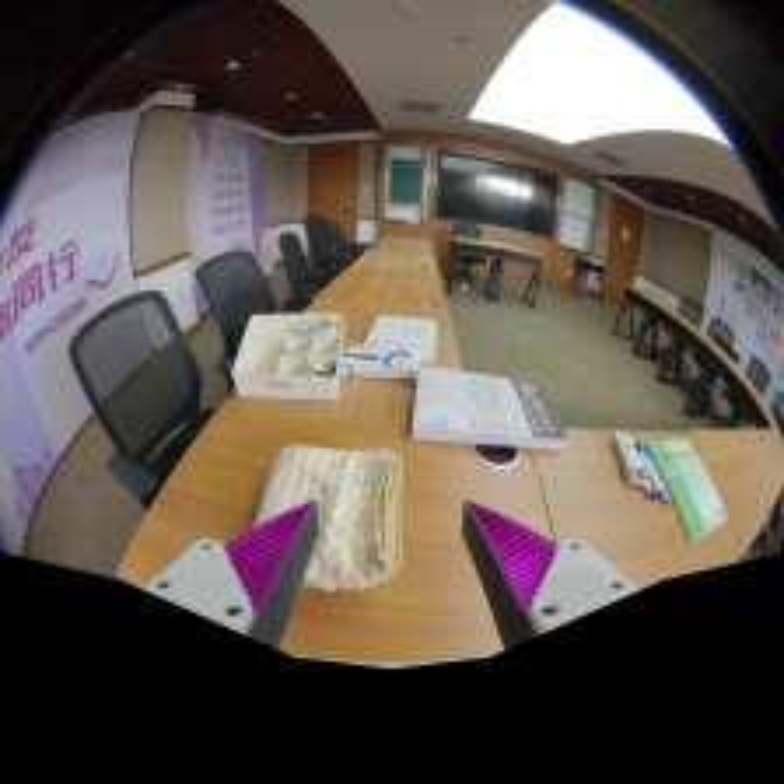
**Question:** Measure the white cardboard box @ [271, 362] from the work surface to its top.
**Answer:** 10.4 centimetres.

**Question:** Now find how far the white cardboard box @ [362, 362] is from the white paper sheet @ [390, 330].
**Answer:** 22.9 centimetres.

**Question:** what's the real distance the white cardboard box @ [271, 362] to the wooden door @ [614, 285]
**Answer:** 723.3 centimetres.

